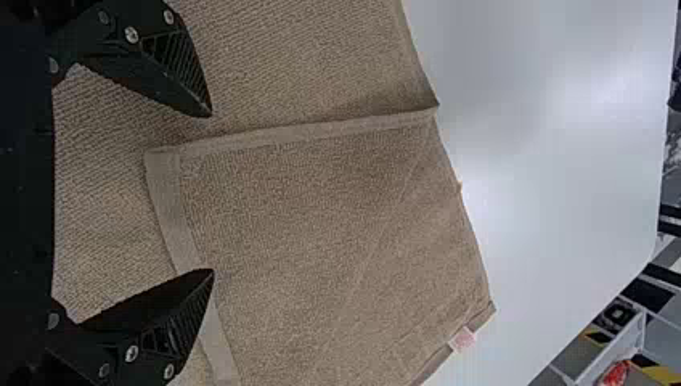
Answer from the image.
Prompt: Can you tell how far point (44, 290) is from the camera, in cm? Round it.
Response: approximately 11 cm

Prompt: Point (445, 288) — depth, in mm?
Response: approximately 335 mm

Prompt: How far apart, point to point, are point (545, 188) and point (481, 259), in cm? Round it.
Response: approximately 11 cm

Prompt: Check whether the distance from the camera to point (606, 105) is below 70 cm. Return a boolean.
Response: true

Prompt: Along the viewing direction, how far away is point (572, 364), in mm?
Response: approximately 1865 mm

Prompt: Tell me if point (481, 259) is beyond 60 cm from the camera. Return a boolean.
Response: false

